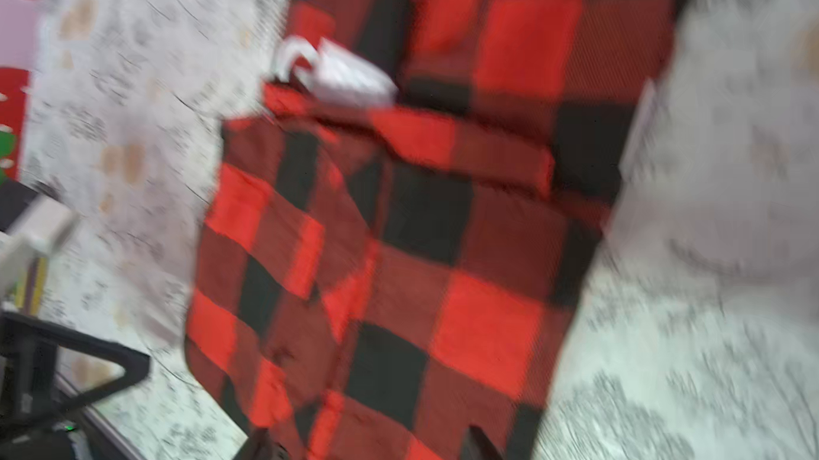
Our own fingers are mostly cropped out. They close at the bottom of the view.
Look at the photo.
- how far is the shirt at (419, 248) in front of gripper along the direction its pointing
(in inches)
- 3.9in more.
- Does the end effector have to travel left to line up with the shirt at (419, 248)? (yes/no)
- no
